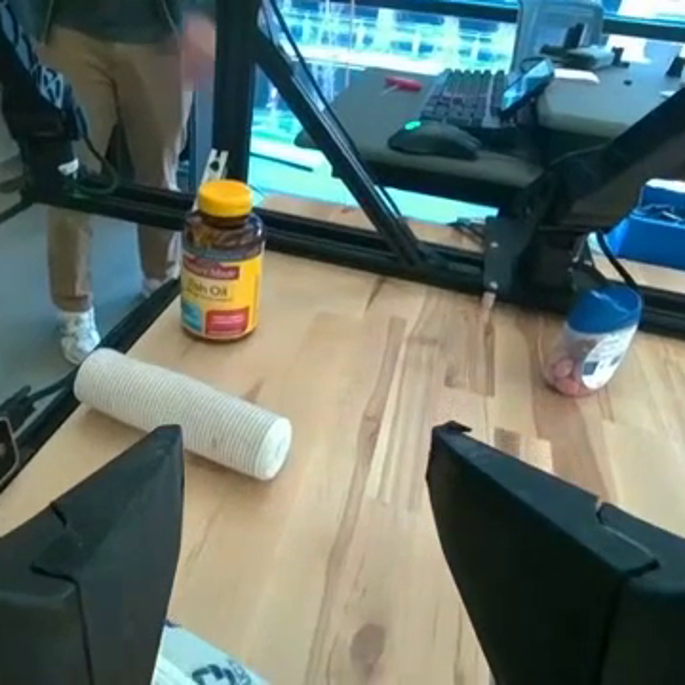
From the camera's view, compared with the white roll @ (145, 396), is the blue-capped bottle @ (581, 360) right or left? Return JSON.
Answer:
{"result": "right"}
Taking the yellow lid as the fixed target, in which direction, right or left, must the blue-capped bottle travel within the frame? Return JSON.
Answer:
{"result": "left"}
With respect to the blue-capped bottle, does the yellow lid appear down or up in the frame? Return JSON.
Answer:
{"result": "up"}
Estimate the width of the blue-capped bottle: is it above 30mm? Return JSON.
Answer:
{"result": true}
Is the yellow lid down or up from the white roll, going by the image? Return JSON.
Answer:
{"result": "up"}
